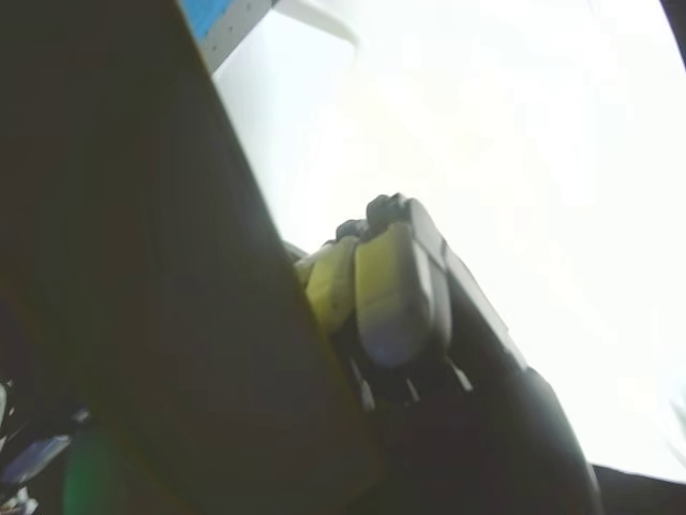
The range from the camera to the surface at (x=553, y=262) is 12.7 inches.
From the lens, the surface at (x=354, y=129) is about 13.0 inches away.
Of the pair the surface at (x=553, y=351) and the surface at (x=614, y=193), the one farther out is the surface at (x=553, y=351).
